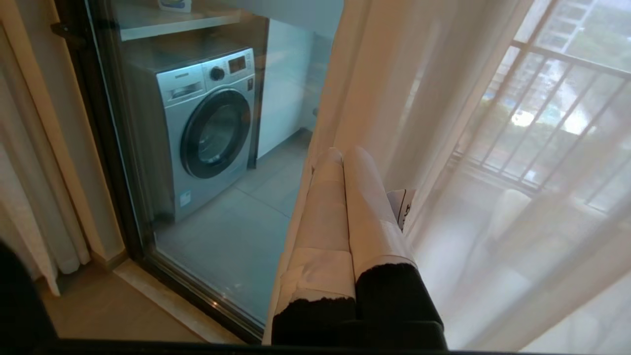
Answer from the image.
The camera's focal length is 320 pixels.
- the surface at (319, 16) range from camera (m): 0.541
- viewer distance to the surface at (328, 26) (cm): 53.9
